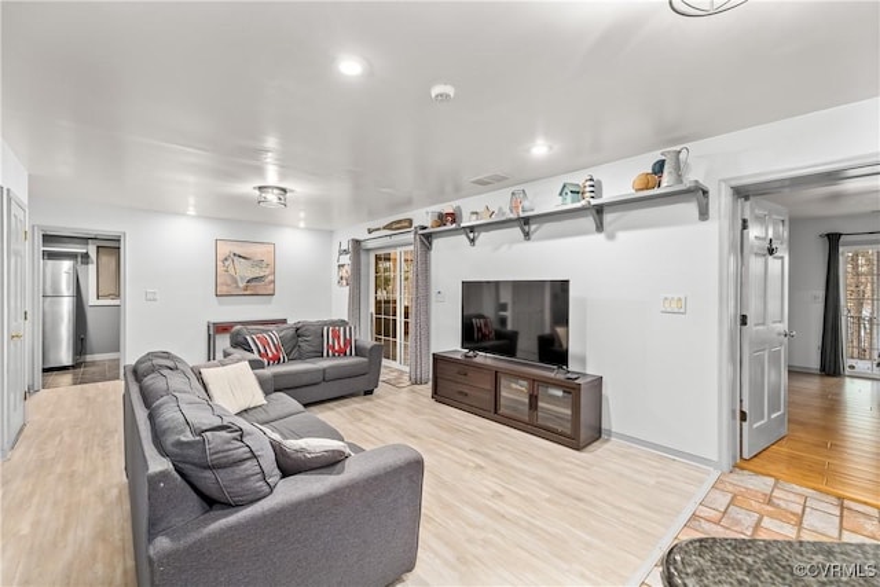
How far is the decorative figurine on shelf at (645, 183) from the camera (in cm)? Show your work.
Endpoints: (631, 184), (659, 179)
True size ≈ 21.3 cm
Apparent size = √((659 - 631)² + (184 - 179)²) = 28 px
Focal length ≈ 410 px
Distance = focal length · true size / apparent size = 410 · 21.3 / 28 = 311.9 cm
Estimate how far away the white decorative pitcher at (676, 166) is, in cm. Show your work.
Endpoints: (674, 147), (674, 186)
True size ≈ 27.9 cm
Apparent size = 186 - 147 = 39 px
Distance = focal length · true size / apparent size = 410 · 27.9 / 39 = 293.3 cm
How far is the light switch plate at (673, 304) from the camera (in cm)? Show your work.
Endpoints: (660, 304), (686, 304)
True size ≈ 19.7 cm
Apparent size = 686 - 660 = 26 px
Distance = focal length · true size / apparent size = 410 · 19.7 / 26 = 310.7 cm
